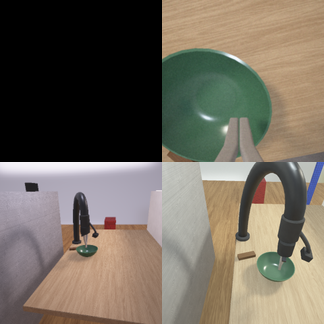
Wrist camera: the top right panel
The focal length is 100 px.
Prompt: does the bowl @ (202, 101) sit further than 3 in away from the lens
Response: yep

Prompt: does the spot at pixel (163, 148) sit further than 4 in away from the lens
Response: yep

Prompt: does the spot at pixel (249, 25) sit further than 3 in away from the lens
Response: yep

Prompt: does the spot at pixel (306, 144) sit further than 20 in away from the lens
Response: nope

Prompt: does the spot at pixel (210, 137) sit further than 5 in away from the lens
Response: yep

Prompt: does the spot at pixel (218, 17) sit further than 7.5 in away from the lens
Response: nope

